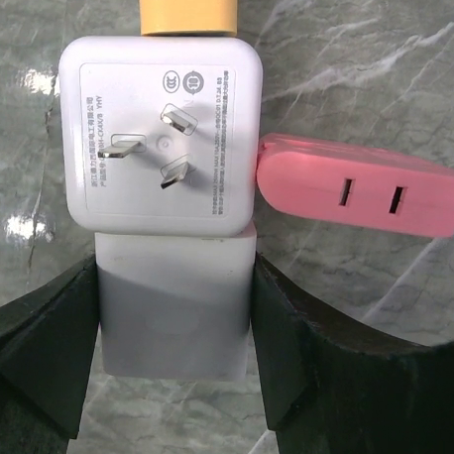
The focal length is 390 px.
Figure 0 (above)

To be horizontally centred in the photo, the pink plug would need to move left.
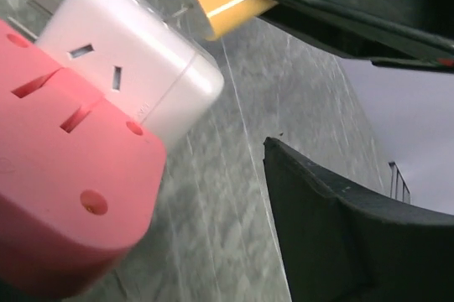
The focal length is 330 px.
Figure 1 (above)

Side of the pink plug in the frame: left.
